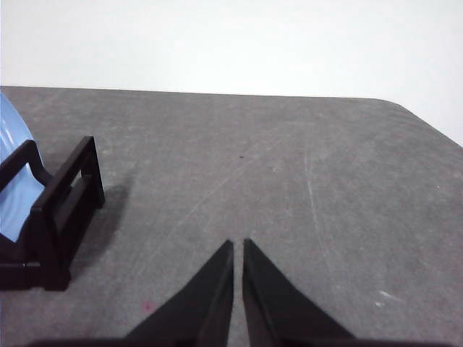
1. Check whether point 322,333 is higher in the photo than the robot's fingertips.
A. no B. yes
A. no
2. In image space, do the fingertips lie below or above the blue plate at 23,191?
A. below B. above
A. below
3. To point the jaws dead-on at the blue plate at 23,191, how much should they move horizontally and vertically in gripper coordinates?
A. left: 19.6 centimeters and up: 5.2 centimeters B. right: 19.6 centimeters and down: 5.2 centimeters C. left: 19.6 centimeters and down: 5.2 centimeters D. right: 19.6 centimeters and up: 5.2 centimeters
C. left: 19.6 centimeters and down: 5.2 centimeters
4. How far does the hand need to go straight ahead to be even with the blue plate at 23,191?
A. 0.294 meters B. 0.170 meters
B. 0.170 meters
